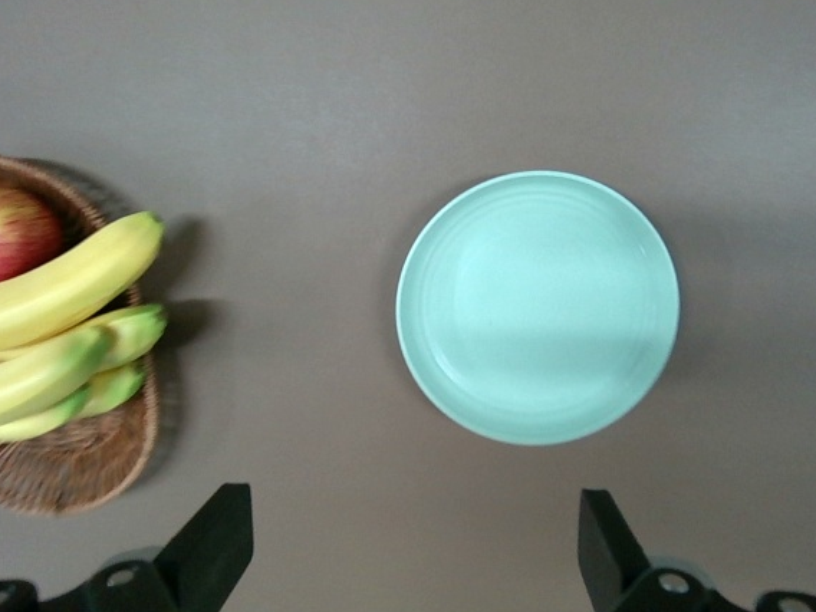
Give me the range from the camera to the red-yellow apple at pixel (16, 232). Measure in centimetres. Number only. 35.9
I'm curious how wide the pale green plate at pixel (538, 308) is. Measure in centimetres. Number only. 19.9
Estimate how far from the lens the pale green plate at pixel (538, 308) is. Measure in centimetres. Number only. 41.6
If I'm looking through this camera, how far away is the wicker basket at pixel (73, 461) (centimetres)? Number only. 45.6
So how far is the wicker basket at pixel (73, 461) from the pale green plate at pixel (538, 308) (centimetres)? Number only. 39.9
